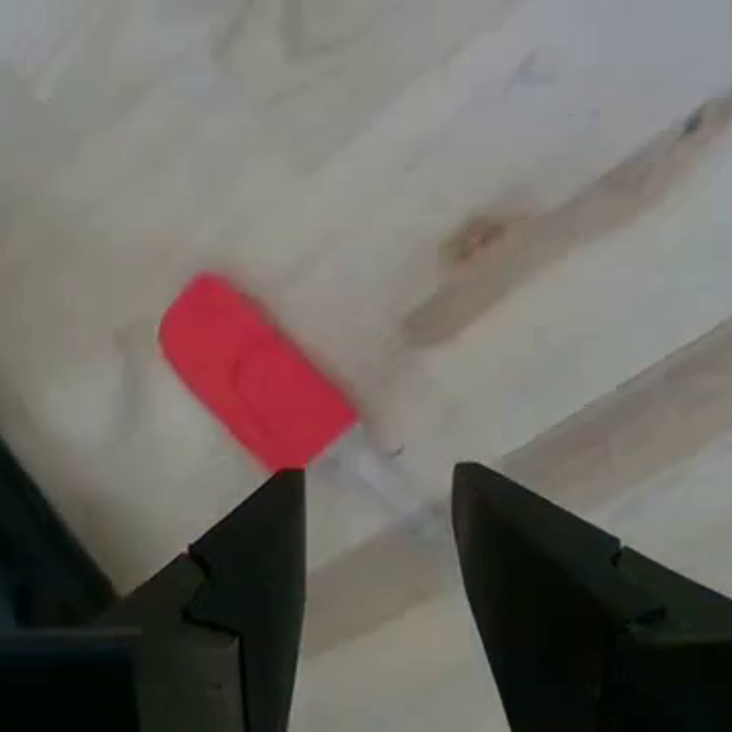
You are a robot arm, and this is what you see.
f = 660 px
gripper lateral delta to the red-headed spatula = 3 centimeters left
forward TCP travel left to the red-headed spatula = 10 centimeters
